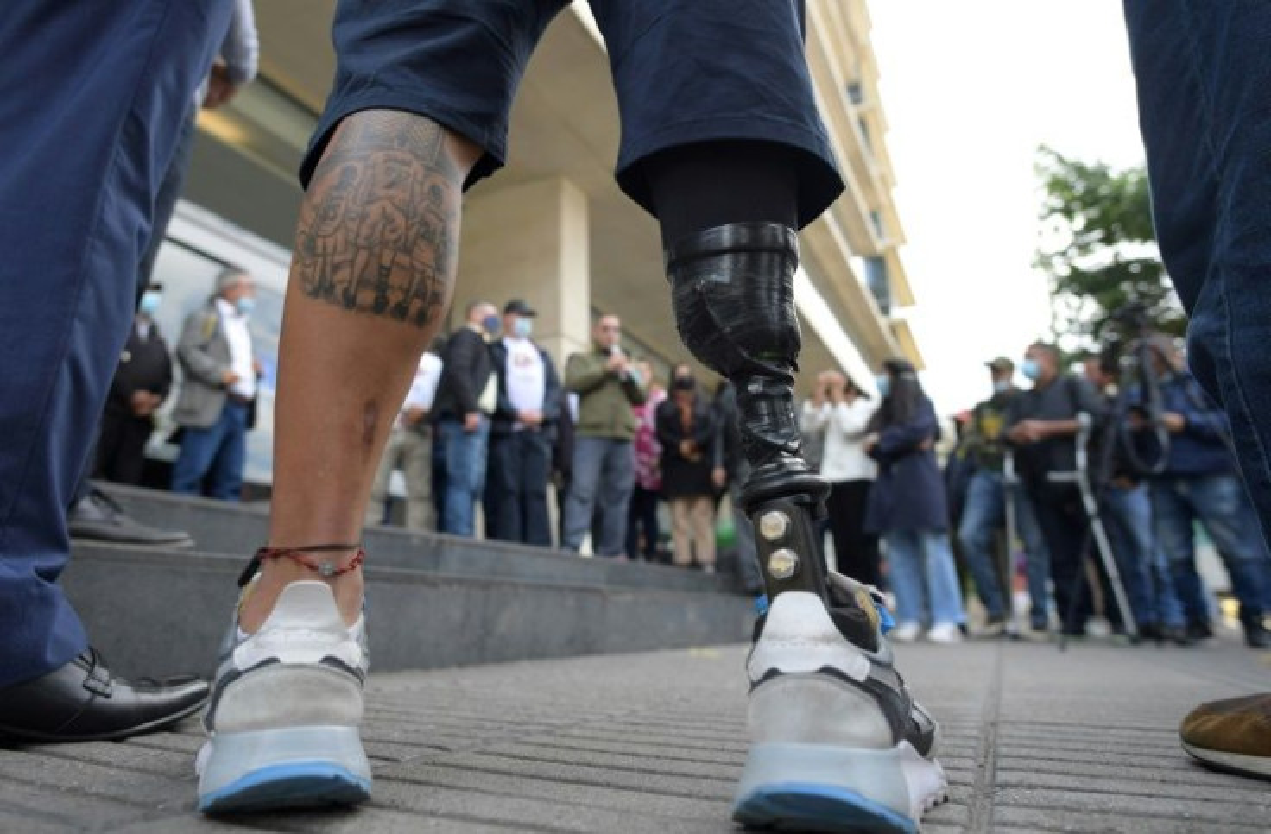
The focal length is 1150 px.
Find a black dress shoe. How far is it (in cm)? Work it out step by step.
Pixel: (116, 525)
Opposite edges: (69, 511), (190, 544)
Apparent size = √((190 - 69)² + (544 - 511)²) = 125 px
Actual size ≈ 27.1 cm
Distance = focal length × actual size / apparent size = 1150 × 27.1 / 125 = 249.3 cm
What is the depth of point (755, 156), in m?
1.628
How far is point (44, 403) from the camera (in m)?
1.797
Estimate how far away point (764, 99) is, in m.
1.607
